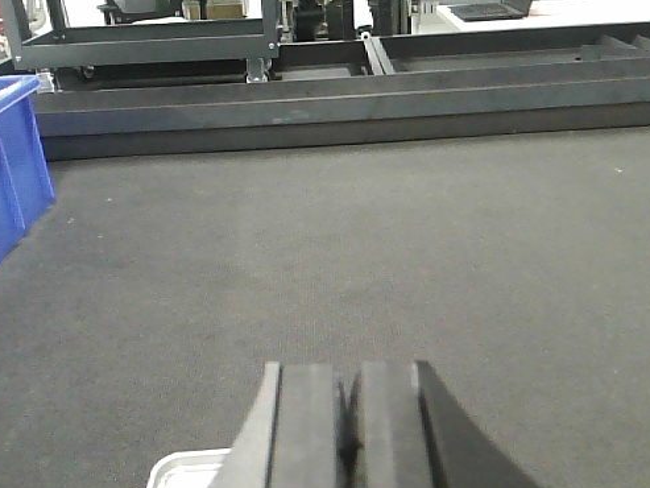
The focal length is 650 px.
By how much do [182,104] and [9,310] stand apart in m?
0.492

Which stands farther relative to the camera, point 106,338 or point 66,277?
point 66,277

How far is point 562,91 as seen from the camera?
3.247 feet

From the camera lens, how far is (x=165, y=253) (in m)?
0.754

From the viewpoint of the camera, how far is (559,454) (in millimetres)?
456

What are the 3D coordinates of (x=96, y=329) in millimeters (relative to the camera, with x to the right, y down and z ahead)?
(-216, 81, 630)

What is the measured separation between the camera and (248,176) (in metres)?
0.945

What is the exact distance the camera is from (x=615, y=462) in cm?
44.7

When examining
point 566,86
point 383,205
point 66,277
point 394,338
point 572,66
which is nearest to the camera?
point 394,338

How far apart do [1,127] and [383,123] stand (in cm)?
53.1

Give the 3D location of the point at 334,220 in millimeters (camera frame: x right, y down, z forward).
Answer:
(12, -29, 800)

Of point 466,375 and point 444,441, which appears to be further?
point 466,375

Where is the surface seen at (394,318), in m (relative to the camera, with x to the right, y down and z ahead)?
(0.066, 0.070, 0.613)

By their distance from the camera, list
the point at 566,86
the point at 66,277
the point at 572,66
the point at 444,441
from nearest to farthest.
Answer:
the point at 444,441
the point at 66,277
the point at 566,86
the point at 572,66

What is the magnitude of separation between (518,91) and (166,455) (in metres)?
0.760

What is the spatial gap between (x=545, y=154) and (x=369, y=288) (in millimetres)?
427

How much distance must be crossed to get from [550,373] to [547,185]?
38.4 cm

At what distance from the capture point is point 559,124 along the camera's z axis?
3.327 ft

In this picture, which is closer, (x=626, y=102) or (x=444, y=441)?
(x=444, y=441)

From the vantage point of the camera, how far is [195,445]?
0.489m

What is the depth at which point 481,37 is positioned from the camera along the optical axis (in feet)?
5.834

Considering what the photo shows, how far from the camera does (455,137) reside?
3.380ft

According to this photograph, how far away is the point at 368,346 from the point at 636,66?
0.803m
